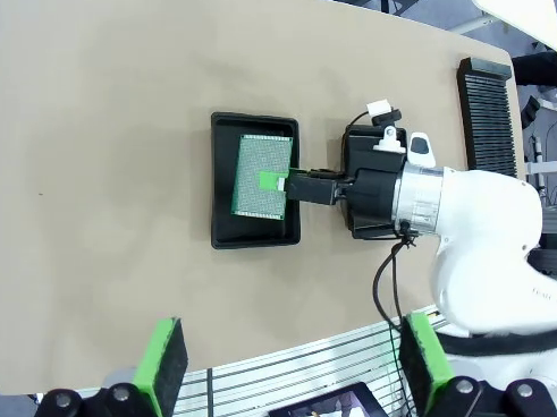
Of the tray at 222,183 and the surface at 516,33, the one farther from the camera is the surface at 516,33.
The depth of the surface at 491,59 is 895 mm.
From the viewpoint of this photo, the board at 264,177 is 542 mm away.
